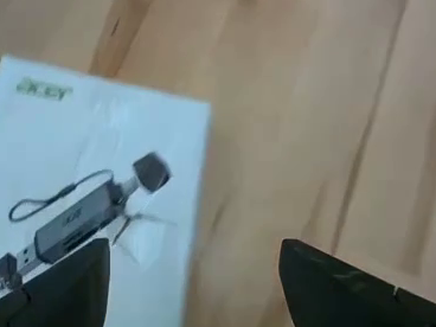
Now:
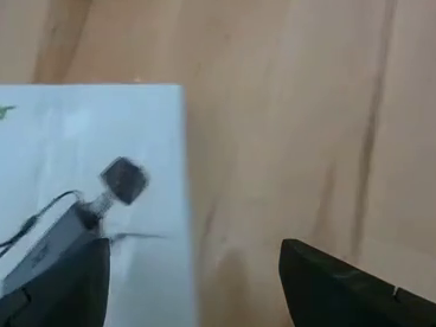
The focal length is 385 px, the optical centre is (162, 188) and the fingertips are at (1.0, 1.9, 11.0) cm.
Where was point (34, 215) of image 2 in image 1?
[73, 183]
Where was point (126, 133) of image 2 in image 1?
[160, 133]
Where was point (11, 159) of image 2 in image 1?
[62, 134]
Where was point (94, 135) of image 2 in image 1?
[133, 129]
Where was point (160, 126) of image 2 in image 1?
[188, 132]
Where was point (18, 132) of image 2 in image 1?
[71, 113]
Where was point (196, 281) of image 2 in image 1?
[192, 269]
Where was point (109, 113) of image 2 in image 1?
[149, 113]
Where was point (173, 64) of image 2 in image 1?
[207, 82]
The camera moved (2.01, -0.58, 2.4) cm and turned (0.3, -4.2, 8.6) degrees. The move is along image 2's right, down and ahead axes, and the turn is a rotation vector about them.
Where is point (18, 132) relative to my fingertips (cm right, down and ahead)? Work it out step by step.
Same point in image 1: (71, 113)
Lens distortion: small
Corrected for the turn = (71, 113) rotated by (-0.3, 4.2, -8.6) degrees = (91, 128)
Parallax in x = 91 - 18 = 73 px
Pixels from centre = 91 - 162 = -71 px
Depth = (focal length * move right - pixels from centre * move ahead) / parallax = (385 * 2.01 - (-71) * 2.4) / 73 = (773.85 - (-170.4)) / 73 = 944.25 / 73 = 12.9 cm
Right of the camera = (x - centre x) * depth / focal length = (18 - 162) * 12.9 / 385 = -4.8 cm
Down from the camera = (y - centre y) * depth / focal length = (132 - 188) * 12.9 / 385 = -1.9 cm
From the fingertips = (right, down, depth) - fingertips = (-4.8, -1.9, 12.9) - (1.0, 1.9, 11.0) = (-5.8, -3.8, 1.9) cm
Between the fingers? no
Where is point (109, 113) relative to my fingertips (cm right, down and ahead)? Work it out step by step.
Same point in image 1: (149, 113)
Lens distortion: small
Corrected for the turn = (149, 113) rotated by (-0.3, 4.2, -8.6) degrees = (166, 116)
Parallax in x = 166 - 109 = 57 px
Pixels from centre = 166 - 162 = 4 px
Depth = (focal length * move right - pixels from centre * move ahead) / parallax = (385 * 2.01 - 4 * 2.4) / 57 = (773.85 - 9.6) / 57 = 764.25 / 57 = 13.4 cm
Right of the camera = (x - centre x) * depth / focal length = (109 - 162) * 13.4 / 385 = -1.8 cm
Down from the camera = (y - centre y) * depth / focal length = (113 - 188) * 13.4 / 385 = -2.6 cm
From the fingertips = (right, down, depth) - fingertips = (-1.8, -2.6, 13.4) - (1.0, 1.9, 11.0) = (-2.8, -4.5, 2.4) cm
Between the fingers? no
